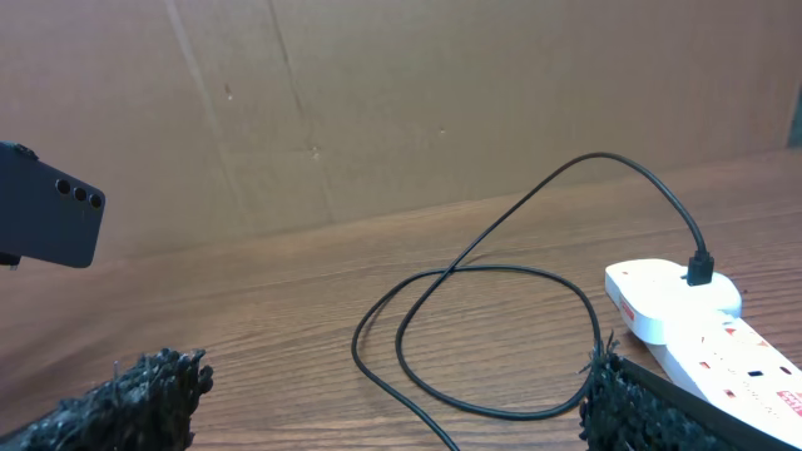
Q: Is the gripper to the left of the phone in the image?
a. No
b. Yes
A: a
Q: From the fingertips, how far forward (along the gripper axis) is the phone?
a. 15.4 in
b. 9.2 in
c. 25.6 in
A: b
